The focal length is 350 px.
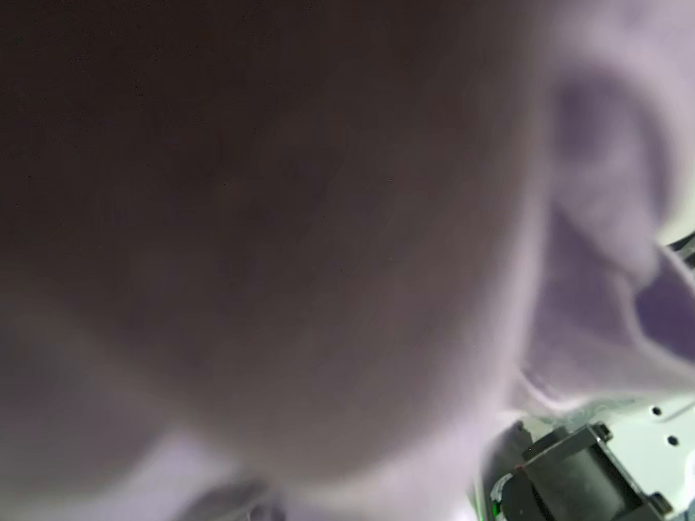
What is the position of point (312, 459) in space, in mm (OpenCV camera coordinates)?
(-7, 34, 65)

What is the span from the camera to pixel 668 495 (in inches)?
9.17

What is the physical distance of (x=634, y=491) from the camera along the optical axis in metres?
0.244

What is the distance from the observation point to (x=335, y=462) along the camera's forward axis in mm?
65

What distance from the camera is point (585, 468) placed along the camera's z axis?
26.3 cm

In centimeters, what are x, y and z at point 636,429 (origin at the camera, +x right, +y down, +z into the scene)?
(20.3, 11.1, 25.4)

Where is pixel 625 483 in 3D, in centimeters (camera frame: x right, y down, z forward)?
(19.0, 14.2, 24.8)

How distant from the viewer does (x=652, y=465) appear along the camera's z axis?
0.242 m

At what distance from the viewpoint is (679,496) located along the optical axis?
0.758ft

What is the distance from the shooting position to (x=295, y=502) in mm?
67

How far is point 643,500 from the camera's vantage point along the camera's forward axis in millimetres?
241

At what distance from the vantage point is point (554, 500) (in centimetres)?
27.0
